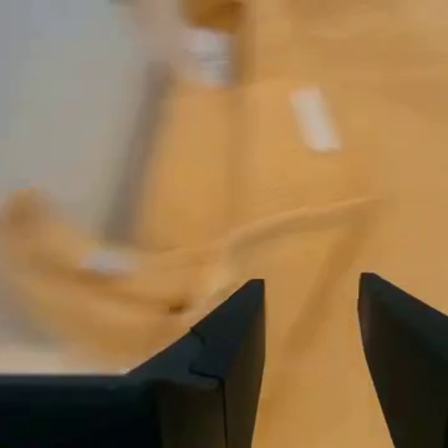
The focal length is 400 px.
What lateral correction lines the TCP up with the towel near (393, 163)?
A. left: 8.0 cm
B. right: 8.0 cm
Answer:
B.
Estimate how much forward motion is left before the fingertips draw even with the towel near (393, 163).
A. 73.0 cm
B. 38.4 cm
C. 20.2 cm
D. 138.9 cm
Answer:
C.
